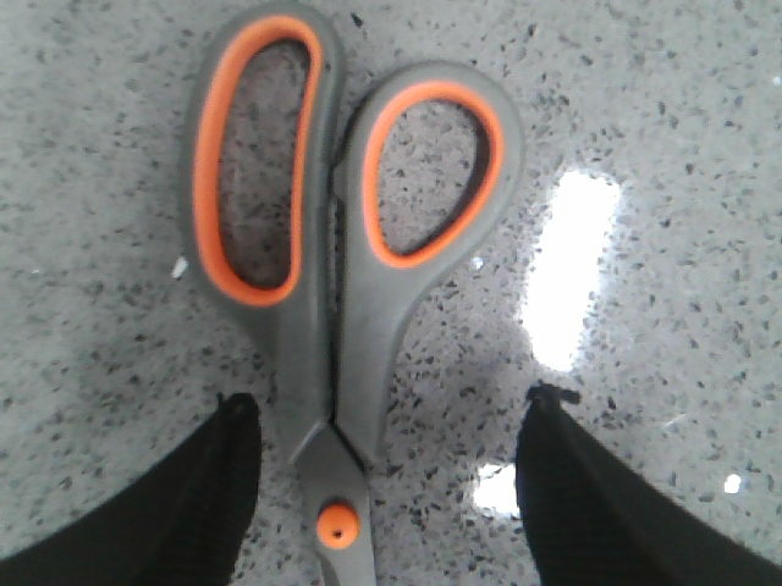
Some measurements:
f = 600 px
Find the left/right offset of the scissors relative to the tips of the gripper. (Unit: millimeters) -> 14 mm left.
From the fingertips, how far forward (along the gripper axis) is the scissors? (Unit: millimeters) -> Around 26 mm.
